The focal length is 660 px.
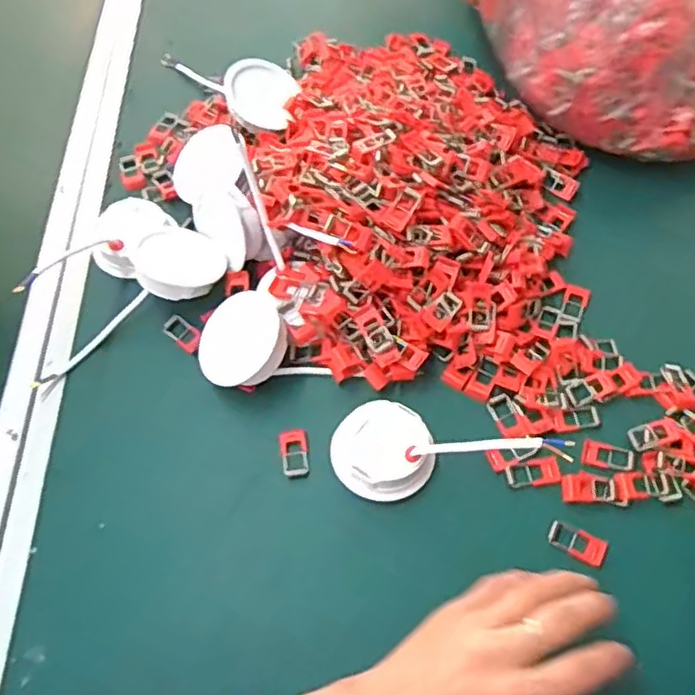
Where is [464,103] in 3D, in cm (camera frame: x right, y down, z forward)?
(10.5, -21.7, 58.8)

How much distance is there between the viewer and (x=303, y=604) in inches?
17.55

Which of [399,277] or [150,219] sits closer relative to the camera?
[399,277]

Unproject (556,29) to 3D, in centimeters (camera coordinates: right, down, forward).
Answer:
(17.4, -26.5, 54.8)

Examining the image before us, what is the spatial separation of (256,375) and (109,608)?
0.181m

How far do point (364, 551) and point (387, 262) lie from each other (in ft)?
0.696

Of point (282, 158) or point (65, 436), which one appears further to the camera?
point (282, 158)

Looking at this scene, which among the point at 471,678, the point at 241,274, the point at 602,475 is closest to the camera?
the point at 471,678

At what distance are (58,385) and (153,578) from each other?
169 mm

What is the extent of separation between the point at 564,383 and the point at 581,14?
0.303 metres

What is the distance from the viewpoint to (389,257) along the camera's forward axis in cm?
49.6

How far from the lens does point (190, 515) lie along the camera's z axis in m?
0.460

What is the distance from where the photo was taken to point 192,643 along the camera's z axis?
0.432m

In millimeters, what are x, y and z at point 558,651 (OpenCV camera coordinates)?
(108, 156, 326)

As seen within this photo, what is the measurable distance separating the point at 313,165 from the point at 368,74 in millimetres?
178

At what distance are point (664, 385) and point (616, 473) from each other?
0.266 ft

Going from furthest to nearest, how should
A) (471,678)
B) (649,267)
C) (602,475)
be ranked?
(649,267)
(602,475)
(471,678)

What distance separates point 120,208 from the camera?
1.901 ft

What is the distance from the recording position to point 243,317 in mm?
492

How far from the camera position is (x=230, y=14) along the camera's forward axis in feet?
2.402

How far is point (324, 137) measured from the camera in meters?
0.551

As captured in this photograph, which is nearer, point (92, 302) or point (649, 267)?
point (92, 302)

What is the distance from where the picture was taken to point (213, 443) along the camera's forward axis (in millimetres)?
479
